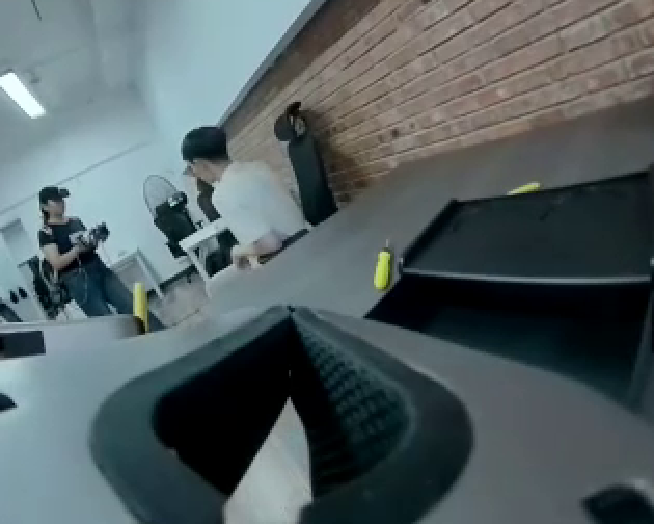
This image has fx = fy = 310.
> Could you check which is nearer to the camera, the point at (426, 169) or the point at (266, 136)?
the point at (426, 169)
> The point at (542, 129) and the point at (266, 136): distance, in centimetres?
165.1 cm
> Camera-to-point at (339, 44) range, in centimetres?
101.5 cm
